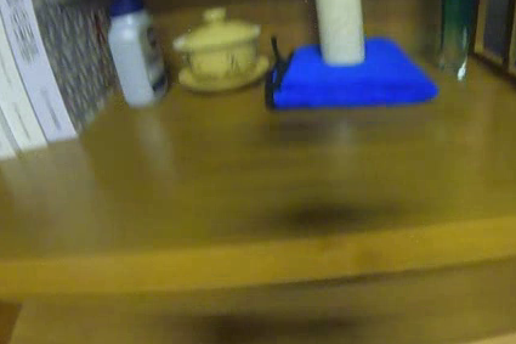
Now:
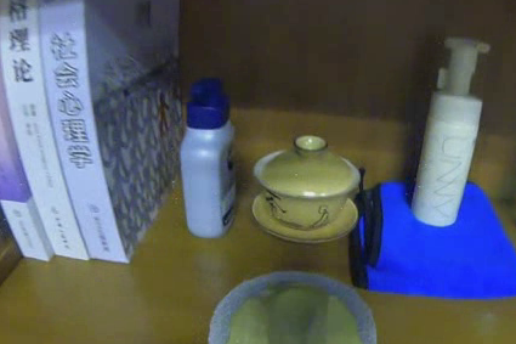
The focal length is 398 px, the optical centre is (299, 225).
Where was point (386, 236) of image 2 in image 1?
[292, 69]
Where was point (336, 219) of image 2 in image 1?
[252, 70]
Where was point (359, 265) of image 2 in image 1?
[272, 96]
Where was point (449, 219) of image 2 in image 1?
[357, 58]
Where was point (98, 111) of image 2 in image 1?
[40, 16]
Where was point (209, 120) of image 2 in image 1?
[127, 8]
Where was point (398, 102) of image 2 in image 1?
out of view
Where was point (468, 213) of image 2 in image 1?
[375, 53]
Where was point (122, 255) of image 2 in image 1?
[71, 130]
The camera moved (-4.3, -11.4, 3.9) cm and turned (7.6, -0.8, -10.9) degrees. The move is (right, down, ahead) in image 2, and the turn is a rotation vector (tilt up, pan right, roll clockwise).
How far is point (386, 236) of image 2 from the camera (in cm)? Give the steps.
In image 1: (292, 69)
Lens distortion: too large to triangulate
Estimated depth ≈ 30.9 cm
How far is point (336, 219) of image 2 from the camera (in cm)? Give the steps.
In image 1: (252, 70)
Lens distortion: too large to triangulate
Estimated depth ≈ 32.2 cm
